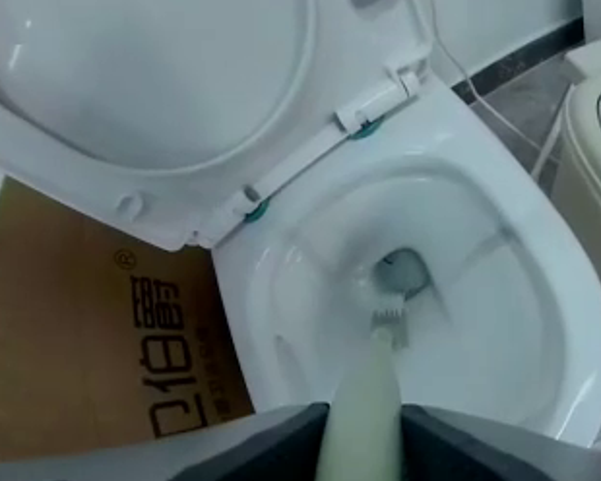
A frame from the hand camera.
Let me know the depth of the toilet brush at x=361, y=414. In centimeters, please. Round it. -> Somewhere near 9 cm.
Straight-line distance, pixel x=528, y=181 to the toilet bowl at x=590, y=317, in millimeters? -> Approximately 123 mm.
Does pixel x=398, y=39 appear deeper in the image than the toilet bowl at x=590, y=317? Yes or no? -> Yes.
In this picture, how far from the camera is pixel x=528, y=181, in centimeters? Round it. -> It's roughly 20 cm from the lens.
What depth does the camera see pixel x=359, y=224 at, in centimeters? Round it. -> I'd say 38 cm.
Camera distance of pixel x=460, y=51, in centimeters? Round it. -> It's about 51 cm away.
